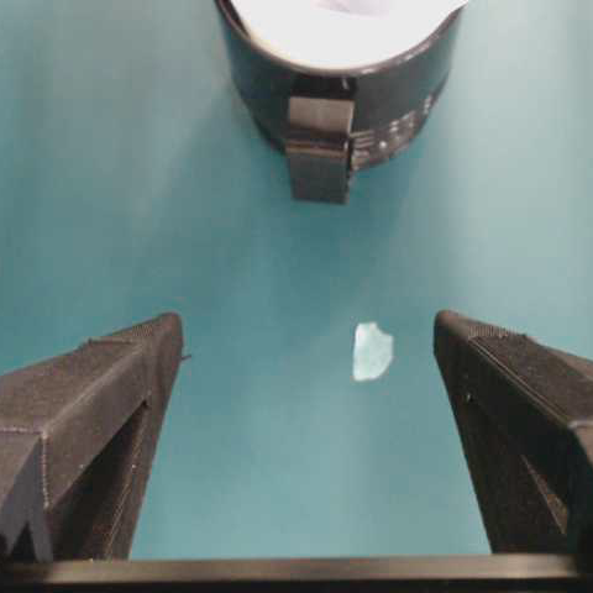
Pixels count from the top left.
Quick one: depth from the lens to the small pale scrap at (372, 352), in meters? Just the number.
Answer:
0.244
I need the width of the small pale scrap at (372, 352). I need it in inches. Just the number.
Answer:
0.5
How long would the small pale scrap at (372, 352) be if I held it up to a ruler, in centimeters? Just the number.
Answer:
1.9
